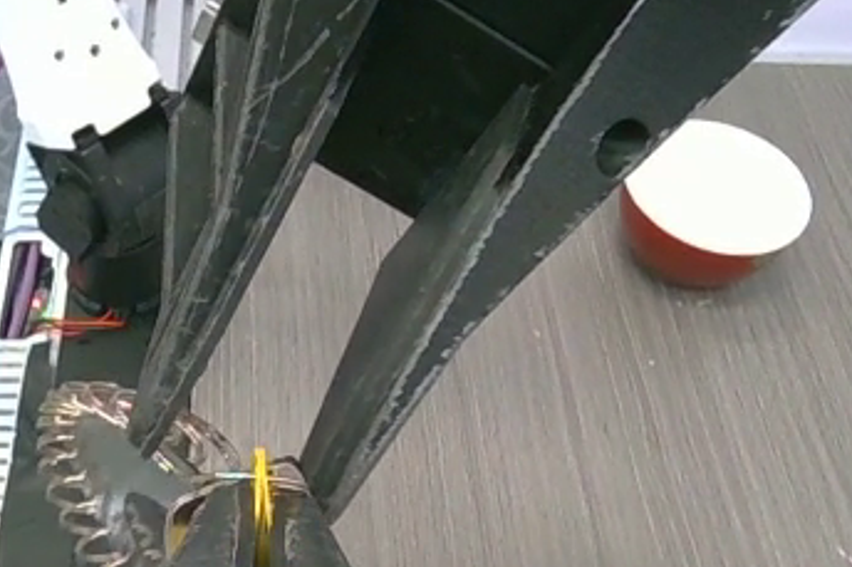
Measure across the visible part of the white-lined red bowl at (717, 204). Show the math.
Physical size ~ 11.5 cm
Opposite edges: (647, 268), (777, 146)
Size in pixels = sqrt((777 - 647)**2 + (268 - 146)**2) = 178 px
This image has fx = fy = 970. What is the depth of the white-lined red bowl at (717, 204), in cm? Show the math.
Depth = focal length * physical size / size in pixels = 970 * 11.5 / 178 = 62.7 cm
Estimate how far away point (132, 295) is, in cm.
57.7
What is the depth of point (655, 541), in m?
0.54
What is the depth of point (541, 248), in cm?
15.3
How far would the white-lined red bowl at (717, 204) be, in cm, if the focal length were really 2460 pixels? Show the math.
Depth = focal length * physical size / size in pixels = 2460 * 11.5 / 178 = 158.9 cm
